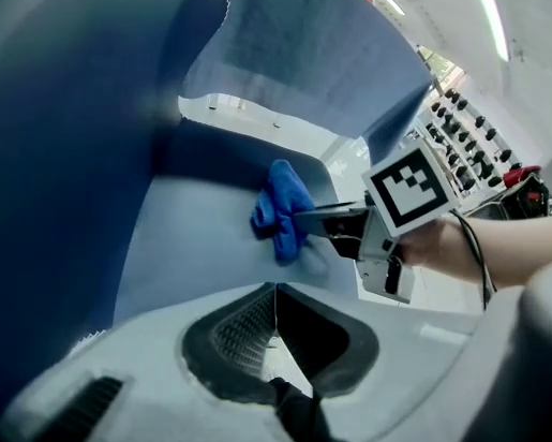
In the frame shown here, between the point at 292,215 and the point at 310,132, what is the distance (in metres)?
1.401

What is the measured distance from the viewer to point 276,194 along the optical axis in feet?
0.804

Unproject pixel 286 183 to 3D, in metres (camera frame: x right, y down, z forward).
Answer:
(0.016, -0.056, 0.241)

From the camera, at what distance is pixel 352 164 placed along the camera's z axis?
1408 millimetres

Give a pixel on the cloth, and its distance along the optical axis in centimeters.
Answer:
(279,207), 24.3 centimeters

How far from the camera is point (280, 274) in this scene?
0.835 ft

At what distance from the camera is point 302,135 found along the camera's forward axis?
1.275m

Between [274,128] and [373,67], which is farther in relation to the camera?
[274,128]

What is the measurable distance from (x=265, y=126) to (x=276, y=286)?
1281 millimetres

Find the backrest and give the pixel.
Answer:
[39, 148]

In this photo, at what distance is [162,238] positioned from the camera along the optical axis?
7.55 inches

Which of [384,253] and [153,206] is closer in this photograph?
[384,253]

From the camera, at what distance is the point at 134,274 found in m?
0.159

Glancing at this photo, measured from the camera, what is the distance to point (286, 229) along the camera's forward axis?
246mm

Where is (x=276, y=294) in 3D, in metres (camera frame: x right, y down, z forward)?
(0.000, 0.049, 0.104)

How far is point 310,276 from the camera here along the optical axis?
0.276m

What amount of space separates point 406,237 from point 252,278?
0.202 meters

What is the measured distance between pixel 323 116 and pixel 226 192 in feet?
1.156

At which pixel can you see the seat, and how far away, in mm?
(189,256), 202 mm

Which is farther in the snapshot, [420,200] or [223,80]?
[223,80]
